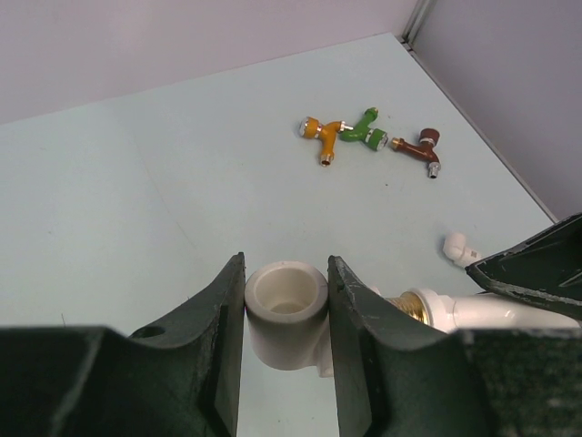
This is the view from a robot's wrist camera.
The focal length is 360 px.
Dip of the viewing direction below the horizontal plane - 62 degrees
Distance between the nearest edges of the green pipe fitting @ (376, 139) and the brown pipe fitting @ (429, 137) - 1 centimetre
